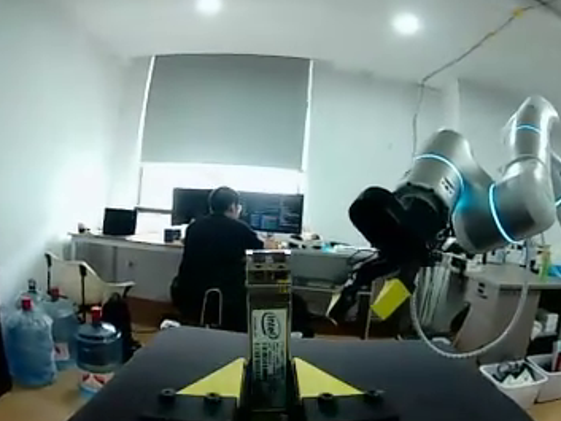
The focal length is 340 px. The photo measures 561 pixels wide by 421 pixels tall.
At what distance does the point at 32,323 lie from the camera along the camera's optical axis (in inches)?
51.49

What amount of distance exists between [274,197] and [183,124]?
3.795 feet

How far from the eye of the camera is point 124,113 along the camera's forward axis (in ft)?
10.19

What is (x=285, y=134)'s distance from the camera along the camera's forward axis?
3084 mm

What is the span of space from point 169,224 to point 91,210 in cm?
77.3

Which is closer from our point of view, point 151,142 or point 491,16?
point 491,16

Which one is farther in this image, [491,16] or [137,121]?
[137,121]

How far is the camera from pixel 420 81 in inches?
123.29

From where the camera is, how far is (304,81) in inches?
121.23

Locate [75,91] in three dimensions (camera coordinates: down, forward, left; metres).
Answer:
(-1.035, 2.294, 1.693)

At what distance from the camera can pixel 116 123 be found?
306.4cm

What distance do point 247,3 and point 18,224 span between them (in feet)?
7.36

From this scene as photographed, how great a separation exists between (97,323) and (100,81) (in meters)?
2.30

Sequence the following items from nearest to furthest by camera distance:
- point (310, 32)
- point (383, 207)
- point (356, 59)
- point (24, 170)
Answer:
point (383, 207)
point (24, 170)
point (310, 32)
point (356, 59)

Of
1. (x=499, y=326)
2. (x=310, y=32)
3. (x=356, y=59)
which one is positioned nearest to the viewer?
(x=499, y=326)

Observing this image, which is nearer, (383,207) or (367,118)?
(383,207)

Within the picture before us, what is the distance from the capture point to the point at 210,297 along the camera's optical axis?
6.533 ft

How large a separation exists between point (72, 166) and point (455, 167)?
279.5 cm

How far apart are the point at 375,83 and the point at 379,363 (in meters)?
3.08

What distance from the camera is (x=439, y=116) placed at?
3.12 m

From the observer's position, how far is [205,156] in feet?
10.15

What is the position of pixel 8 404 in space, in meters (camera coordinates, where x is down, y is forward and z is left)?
(0.925, 1.019, 1.339)

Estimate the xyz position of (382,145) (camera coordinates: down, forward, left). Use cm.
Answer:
(-64.1, 311.1, -98.6)
